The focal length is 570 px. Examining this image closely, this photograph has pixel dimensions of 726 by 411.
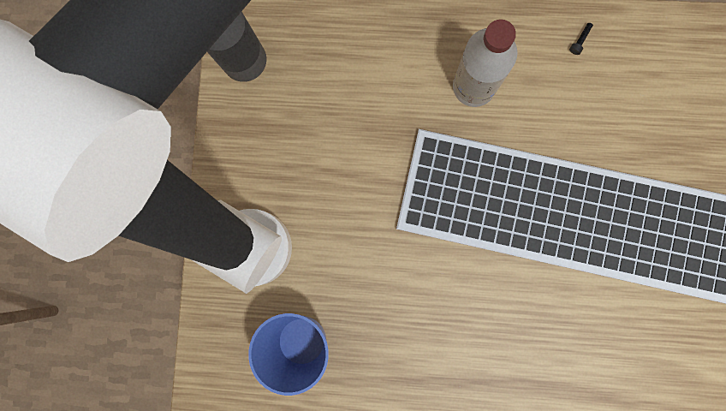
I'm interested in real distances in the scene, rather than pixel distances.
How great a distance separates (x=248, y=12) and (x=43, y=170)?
613mm

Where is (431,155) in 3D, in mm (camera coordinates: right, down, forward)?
(86, -63, 719)

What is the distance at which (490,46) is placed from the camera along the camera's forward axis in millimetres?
572

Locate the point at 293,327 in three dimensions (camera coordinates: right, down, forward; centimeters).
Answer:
(-8.8, 15.3, 72.1)

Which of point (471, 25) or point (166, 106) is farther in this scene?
point (166, 106)

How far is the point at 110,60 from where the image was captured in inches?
9.13

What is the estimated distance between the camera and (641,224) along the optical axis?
70.1 cm

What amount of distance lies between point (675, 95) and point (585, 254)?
9.40 inches

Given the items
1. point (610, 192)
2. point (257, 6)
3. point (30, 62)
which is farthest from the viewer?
point (257, 6)

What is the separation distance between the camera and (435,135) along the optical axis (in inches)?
28.52

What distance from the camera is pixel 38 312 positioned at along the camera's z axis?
143.4 cm

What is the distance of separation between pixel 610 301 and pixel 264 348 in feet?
1.399

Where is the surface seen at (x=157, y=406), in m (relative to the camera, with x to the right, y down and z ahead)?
(-0.534, 0.521, 1.489)

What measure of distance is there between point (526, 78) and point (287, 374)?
1.557 feet

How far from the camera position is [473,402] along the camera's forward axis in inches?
27.83

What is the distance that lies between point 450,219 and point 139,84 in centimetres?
51.9

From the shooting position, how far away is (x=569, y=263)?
70.3cm

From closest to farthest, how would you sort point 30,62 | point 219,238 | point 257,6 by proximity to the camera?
point 30,62
point 219,238
point 257,6

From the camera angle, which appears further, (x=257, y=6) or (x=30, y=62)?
(x=257, y=6)

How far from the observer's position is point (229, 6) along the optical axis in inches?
10.58

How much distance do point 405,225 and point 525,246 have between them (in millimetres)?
149

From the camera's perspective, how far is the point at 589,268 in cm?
70.2

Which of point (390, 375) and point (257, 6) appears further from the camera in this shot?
point (257, 6)
